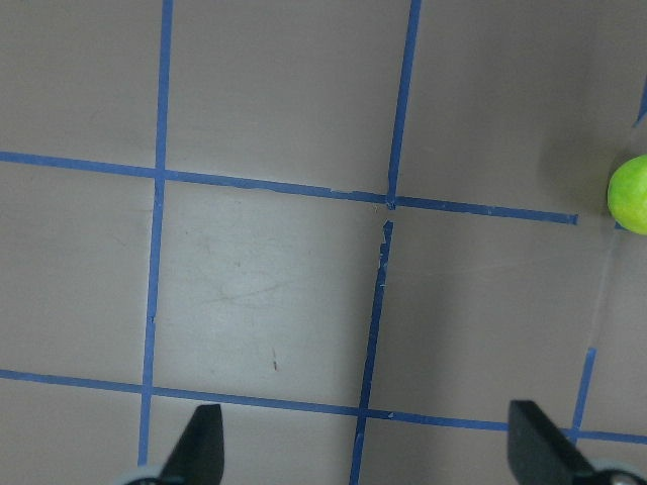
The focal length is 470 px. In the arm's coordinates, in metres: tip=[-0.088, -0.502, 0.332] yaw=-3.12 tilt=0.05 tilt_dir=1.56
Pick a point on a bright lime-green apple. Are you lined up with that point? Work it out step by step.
Bright lime-green apple: at (628, 186)
Going straight down, the gripper lands at: (338, 249)
Gap right in the picture ≈ 0.272 m
Gap up in the picture ≈ 0.066 m
Picture right, in the arm's axes = (cos(yaw), sin(yaw)) = (cos(-3.12), sin(-3.12)) = (-1.000, -0.022)
Picture up, in the arm's axes = (-sin(yaw), cos(yaw)) = (0.022, -1.000)
Move = gap right × picture right + gap up × picture up = 0.272 × (-1.000, -0.022) + 0.066 × (0.022, -1.000) = (-0.271, -0.072) m
New position = tip + move = (-0.088, -0.502) + (-0.271, -0.072) = (-0.359, -0.574) m
Length of the move = √((-0.271)² + (-0.072)²) = 0.280 m
Lined up (within 0.02 m)? 0.280 ≥ 0.02, so no
